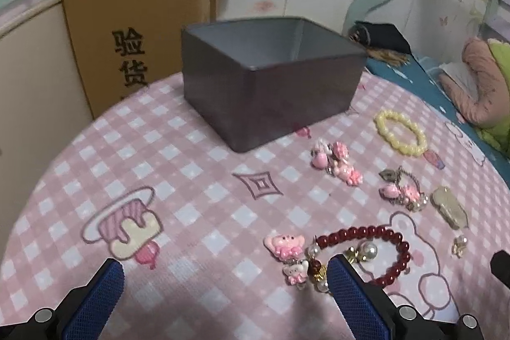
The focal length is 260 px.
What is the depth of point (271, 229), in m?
0.151
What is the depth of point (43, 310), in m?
0.063
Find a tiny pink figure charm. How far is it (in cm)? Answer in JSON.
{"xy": [285, 247], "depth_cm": 13.8}
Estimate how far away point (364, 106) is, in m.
0.242
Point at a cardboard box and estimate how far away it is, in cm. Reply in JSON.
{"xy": [127, 13], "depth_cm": 59.8}
